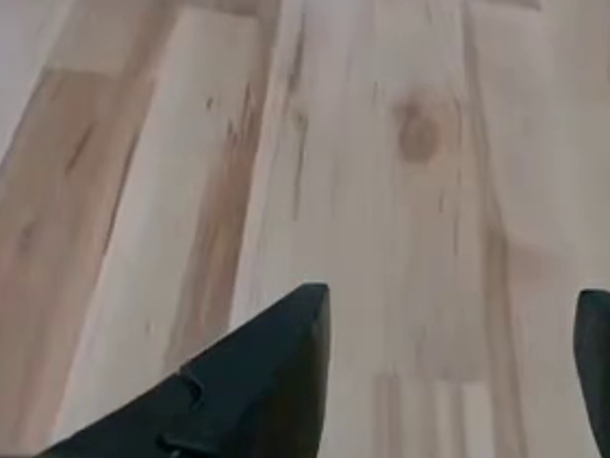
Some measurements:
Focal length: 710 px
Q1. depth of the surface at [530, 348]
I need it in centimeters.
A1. It's roughly 24.4 centimeters from the lens.

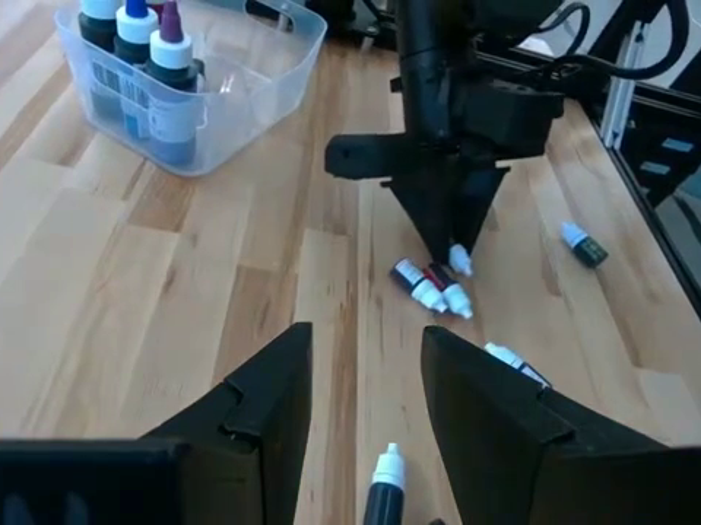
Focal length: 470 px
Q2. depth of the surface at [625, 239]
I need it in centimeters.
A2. It's roughly 48.7 centimeters from the lens.

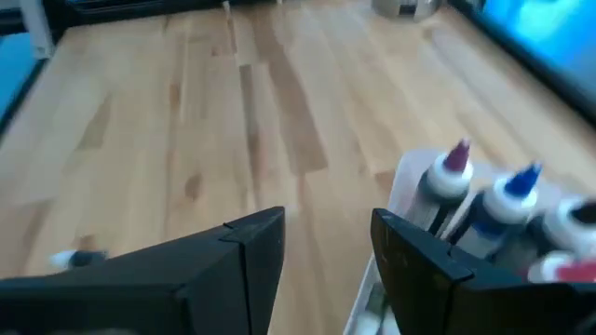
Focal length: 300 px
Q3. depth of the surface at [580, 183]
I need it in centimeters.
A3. It's roughly 31.0 centimeters from the lens.

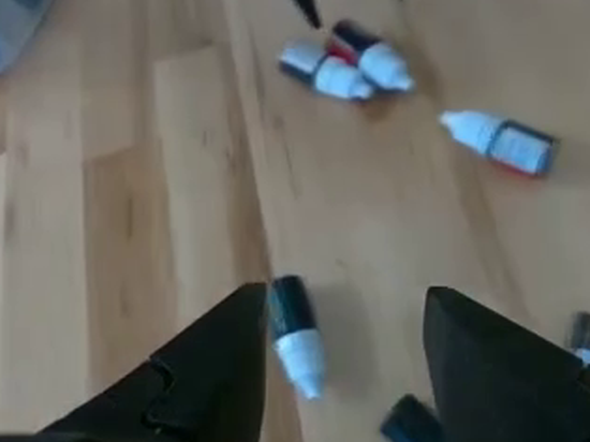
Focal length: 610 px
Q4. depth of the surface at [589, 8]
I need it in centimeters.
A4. It's roughly 29.3 centimeters from the lens.

